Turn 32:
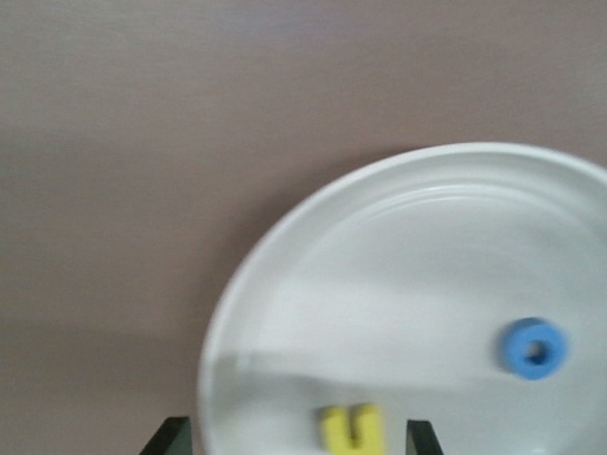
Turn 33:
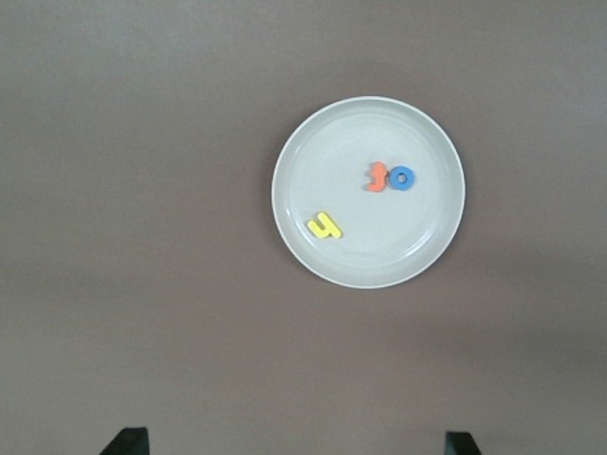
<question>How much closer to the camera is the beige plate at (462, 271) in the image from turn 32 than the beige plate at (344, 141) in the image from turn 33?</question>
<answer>12.6 inches</answer>
